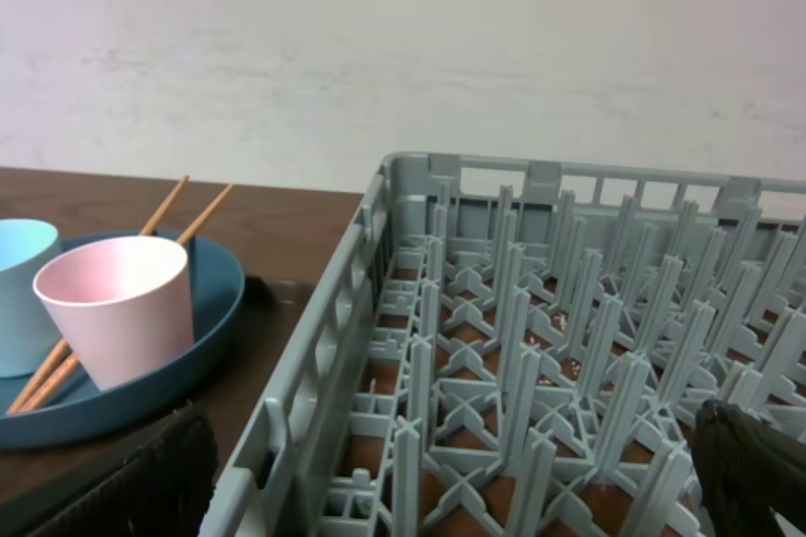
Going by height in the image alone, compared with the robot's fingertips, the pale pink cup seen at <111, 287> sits higher.
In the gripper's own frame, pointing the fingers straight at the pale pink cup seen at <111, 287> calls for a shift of 21cm to the left and 7cm down.
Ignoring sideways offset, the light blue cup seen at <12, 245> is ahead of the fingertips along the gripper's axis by 22cm.
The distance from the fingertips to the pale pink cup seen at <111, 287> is 30cm.
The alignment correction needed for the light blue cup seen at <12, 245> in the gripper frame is 28cm to the left and 5cm down.
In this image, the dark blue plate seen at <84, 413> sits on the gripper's left.
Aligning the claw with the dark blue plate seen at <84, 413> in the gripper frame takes 19cm to the left and 10cm down.
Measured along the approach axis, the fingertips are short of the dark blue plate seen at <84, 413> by 12cm.
